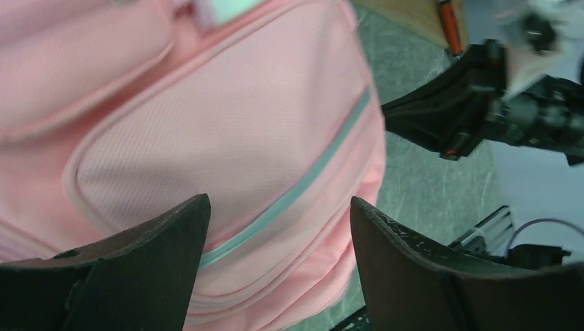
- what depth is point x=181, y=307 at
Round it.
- 11 centimeters
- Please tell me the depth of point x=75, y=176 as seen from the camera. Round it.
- 12 centimeters
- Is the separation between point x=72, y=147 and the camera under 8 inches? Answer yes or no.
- Yes
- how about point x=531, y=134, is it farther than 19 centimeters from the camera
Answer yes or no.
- Yes
